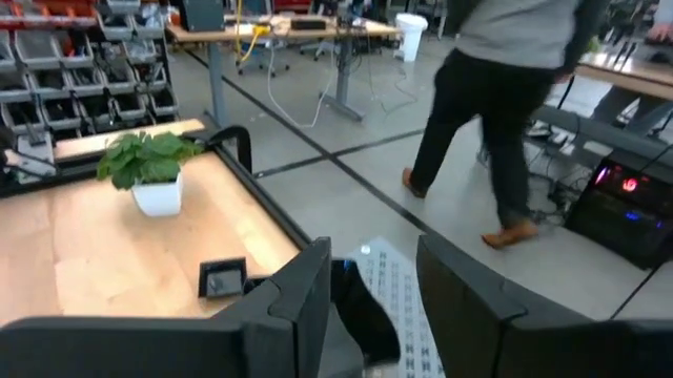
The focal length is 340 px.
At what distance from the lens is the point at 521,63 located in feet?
4.340

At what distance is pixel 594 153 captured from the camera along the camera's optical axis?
2113 mm

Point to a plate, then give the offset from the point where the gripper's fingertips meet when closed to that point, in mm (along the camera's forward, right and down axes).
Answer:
(363, 315), offset (129, 7, 68)

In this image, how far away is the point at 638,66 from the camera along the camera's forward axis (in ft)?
6.512

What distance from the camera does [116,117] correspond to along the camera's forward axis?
81.97 inches

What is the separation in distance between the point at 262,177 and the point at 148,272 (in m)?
1.783

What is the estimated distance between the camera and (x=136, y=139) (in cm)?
50.9

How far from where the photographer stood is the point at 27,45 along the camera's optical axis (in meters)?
1.721

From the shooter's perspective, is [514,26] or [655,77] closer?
[514,26]

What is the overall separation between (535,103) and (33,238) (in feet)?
5.443

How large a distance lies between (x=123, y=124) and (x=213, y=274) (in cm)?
211.1

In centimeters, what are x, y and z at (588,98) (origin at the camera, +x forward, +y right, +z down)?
(263.3, 195.3, -73.1)

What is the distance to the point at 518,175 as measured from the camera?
1635mm

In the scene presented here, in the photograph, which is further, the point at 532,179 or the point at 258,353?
the point at 532,179

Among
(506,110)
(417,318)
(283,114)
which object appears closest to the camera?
(417,318)

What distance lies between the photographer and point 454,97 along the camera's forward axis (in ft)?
5.119

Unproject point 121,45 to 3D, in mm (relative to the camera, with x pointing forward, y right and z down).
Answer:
(1934, -1244, -839)

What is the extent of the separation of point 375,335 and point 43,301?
442 mm
